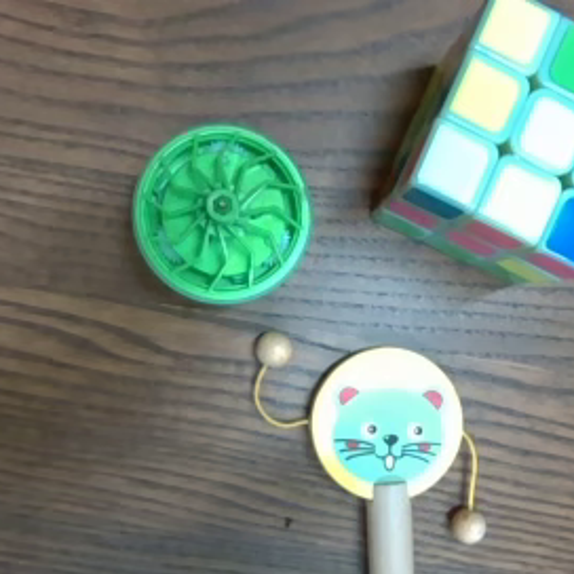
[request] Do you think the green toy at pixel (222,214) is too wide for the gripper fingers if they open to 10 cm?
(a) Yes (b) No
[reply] (b) No
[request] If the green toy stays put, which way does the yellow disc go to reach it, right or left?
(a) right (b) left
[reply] (b) left
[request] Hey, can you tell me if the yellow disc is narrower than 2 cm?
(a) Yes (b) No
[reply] (b) No
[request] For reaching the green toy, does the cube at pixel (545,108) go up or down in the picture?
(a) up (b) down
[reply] (b) down
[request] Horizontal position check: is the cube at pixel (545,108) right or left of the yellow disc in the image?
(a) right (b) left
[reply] (a) right
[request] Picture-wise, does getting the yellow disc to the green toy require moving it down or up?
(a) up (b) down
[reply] (a) up
